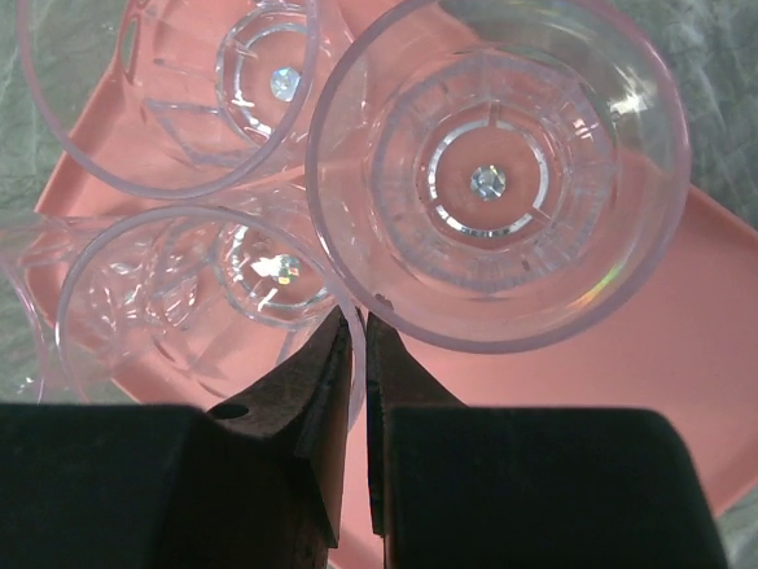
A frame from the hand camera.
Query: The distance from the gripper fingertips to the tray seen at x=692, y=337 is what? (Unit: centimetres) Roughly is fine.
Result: 13 cm in a straight line.
